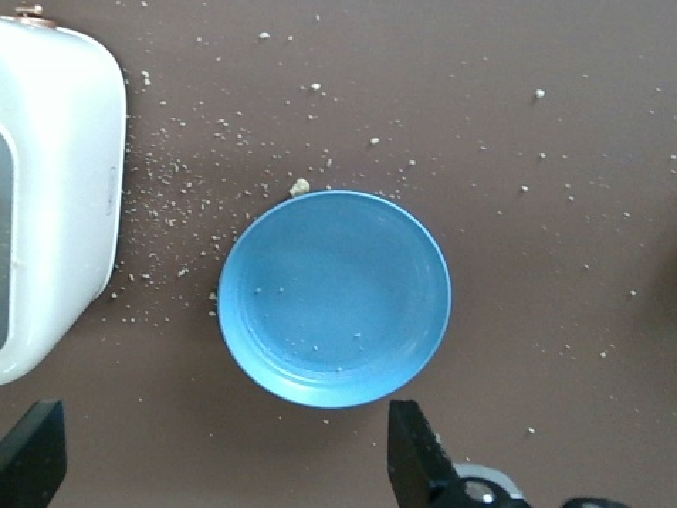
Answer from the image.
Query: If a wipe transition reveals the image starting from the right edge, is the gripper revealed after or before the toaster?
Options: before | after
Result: before
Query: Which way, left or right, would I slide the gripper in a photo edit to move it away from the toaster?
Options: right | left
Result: right
